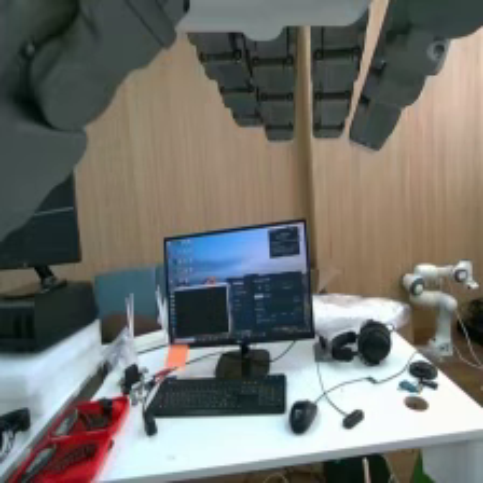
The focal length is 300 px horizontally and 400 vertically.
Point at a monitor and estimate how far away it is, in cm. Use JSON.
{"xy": [253, 285], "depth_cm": 107.7}
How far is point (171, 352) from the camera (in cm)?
109.3
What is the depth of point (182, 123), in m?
2.795
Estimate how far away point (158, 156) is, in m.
2.812
